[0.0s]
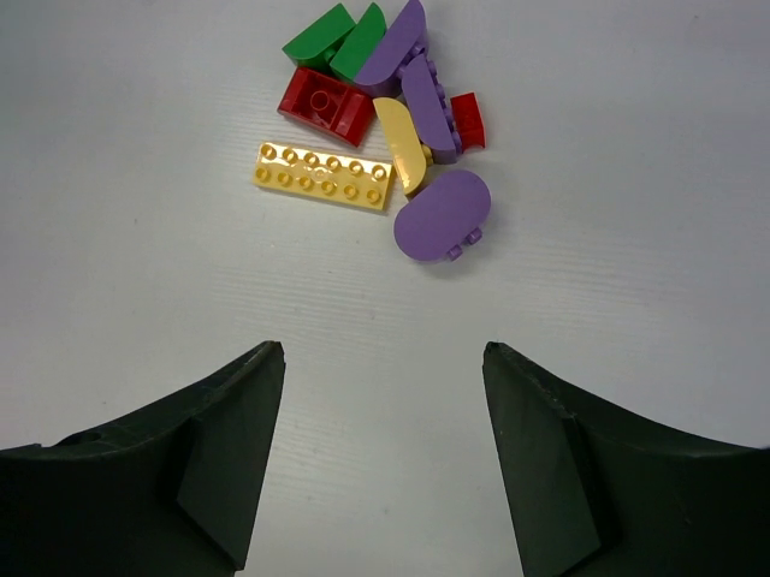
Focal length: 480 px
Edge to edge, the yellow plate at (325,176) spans 3 cm.
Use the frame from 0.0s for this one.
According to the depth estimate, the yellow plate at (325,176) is 32 cm from the camera.
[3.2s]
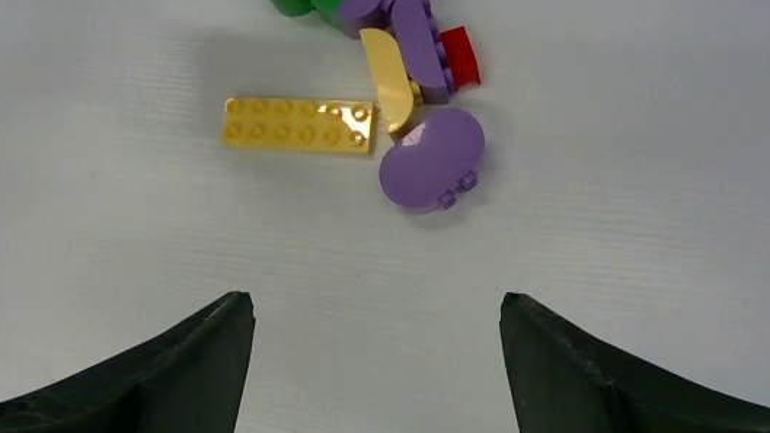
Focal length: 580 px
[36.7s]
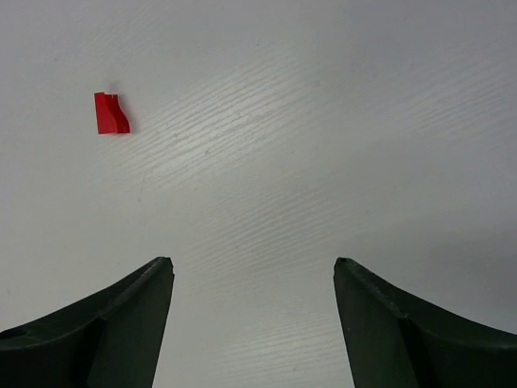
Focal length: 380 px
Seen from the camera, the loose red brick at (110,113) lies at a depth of 29 cm.
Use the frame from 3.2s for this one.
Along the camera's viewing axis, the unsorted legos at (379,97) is 32 cm out.
